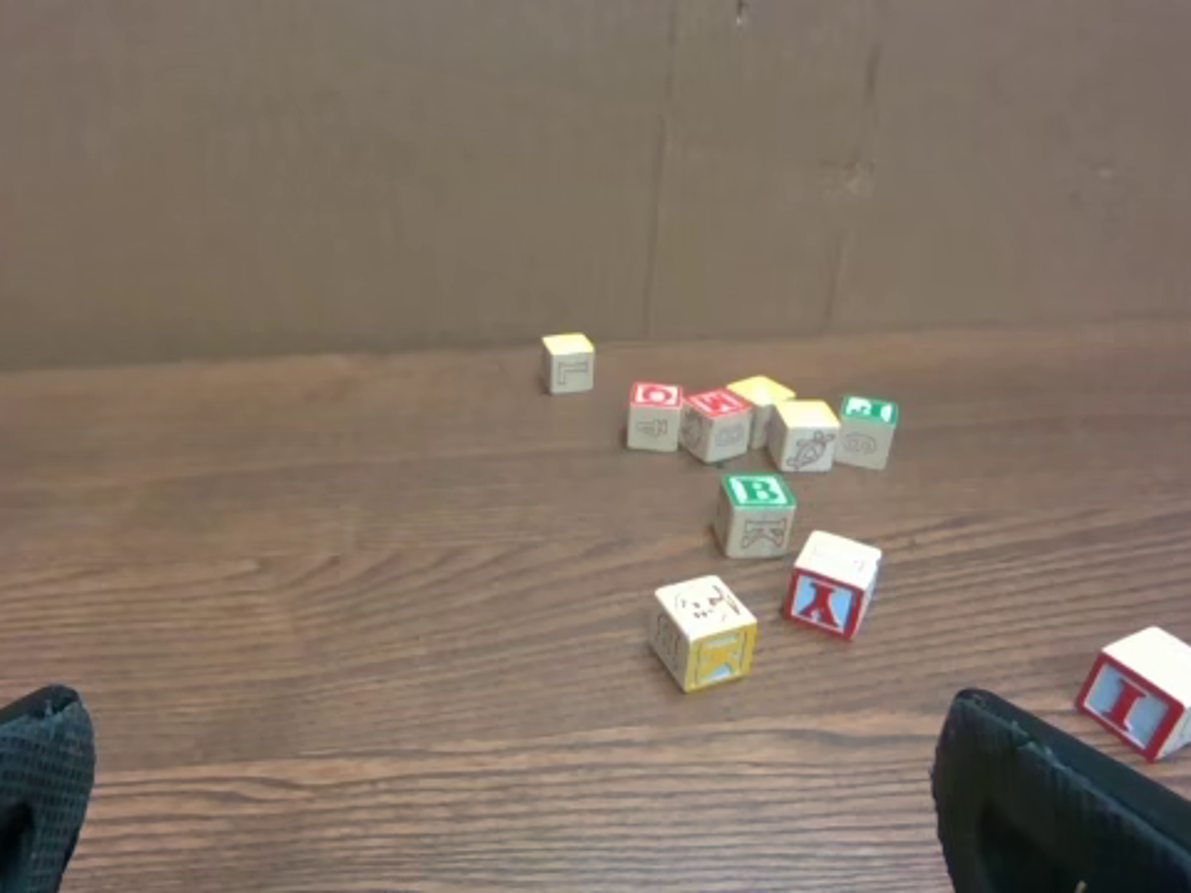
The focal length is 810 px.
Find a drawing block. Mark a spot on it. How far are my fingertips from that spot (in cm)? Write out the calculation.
Where the fingertips would meet: pixel (495, 733), depth ≈ 9.5 cm
Drawing block: pixel (1157, 690), depth ≈ 27.6 cm
Ahead = object depth − fingertip depth = 27.6 − 9.5 = 18.1 cm
Right of the fingertips ≈ 22.8 cm
Down from the fingertips ≈ 5.0 cm
Distance = √(ahead² + right² + down²) = √(18.1² + 22.8² + 5.0²) = 29.5 cm
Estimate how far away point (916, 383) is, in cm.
54.3
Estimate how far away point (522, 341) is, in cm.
62.3
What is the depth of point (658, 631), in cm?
32.6
